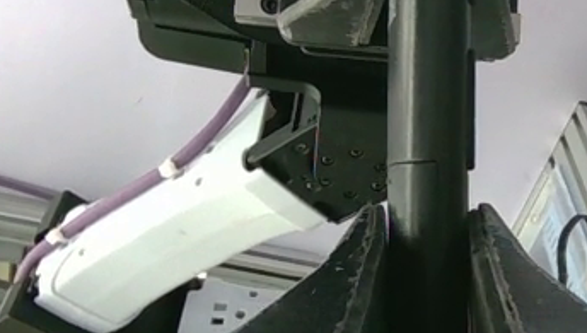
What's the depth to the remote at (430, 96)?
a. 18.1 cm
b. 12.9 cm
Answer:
b
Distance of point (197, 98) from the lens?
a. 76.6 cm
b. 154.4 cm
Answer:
a
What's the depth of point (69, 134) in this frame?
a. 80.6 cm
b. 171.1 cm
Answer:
a
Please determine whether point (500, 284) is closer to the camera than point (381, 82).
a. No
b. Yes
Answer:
b
